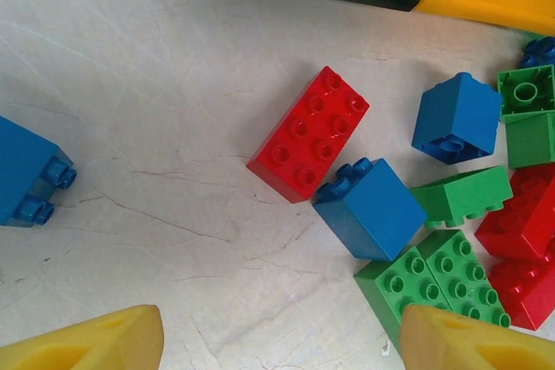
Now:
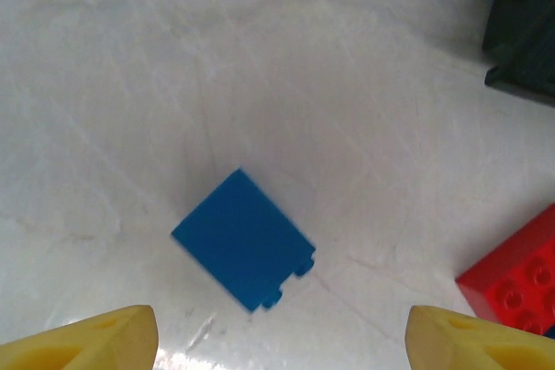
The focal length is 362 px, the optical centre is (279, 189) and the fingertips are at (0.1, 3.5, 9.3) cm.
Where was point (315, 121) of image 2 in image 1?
[55, 54]
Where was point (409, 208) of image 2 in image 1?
[180, 113]
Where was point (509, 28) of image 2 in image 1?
out of view
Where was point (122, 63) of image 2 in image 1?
out of view
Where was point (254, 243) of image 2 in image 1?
out of view
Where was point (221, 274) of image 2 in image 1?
out of view
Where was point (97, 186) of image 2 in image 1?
out of view
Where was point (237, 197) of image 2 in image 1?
out of view
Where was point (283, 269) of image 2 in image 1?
[23, 171]
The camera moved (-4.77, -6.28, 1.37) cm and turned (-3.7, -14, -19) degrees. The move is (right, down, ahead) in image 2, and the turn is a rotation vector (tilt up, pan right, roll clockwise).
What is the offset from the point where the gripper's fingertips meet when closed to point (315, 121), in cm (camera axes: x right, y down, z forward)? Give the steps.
Same point in image 1: (55, 54)
Lens distortion: small
With the camera's turn undone = (55, 54) rotated by (3.7, 14, 19) degrees = (211, -7)
Shift in y = -7 - 121 = -128 px
Pixels from centre = -7 - 189 = -196 px
Depth = (focal length * move down - pixels from centre * move ahead) / shift = (362 * (-6.28) - (-196) * 1.37) / (-128) = (-2273.36 - (-268.52)) / (-128) = -2004.84 / (-128) = 15.7 cm
Right of the camera = (x - centre x) * depth / focal length = (315 - 279) * 15.7 / 362 = 1.6 cm
Down from the camera = (y - centre y) * depth / focal length = (121 - 189) * 15.7 / 362 = -2.9 cm
From the fingertips = (right, down, depth) - fingertips = (1.6, -2.9, 15.7) - (0.1, 3.5, 9.3) = (1.5, -6.4, 6.4) cm
Is that point where the fingertips would close? no
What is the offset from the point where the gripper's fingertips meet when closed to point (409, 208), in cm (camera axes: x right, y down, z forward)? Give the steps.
Same point in image 1: (180, 113)
Lens distortion: small
With the camera's turn undone = (180, 113) rotated by (3.7, 14, 19) degrees = (302, 77)
Shift in y = 77 - 208 = -131 px
Pixels from centre = 77 - 189 = -112 px
Depth = (focal length * move down - pixels from centre * move ahead) / shift = (362 * (-6.28) - (-112) * 1.37) / (-131) = (-2273.36 - (-153.44)) / (-131) = -2119.92 / (-131) = 16.2 cm
Right of the camera = (x - centre x) * depth / focal length = (409 - 279) * 16.2 / 362 = 5.8 cm
Down from the camera = (y - centre y) * depth / focal length = (208 - 189) * 16.2 / 362 = 0.9 cm
From the fingertips = (right, down, depth) - fingertips = (5.8, 0.9, 16.2) - (0.1, 3.5, 9.3) = (5.7, -2.6, 6.9) cm
Is that point where the fingertips would close? no
